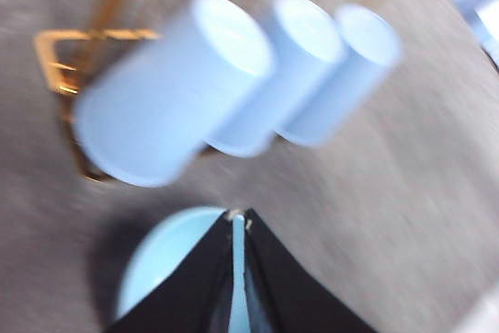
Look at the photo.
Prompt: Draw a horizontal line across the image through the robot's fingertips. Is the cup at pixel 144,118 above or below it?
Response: Above.

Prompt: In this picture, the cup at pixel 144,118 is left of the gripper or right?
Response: Left.

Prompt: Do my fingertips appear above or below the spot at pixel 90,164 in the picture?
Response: Below.

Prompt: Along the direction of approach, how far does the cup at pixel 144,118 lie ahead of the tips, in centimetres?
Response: About 11.7 cm.

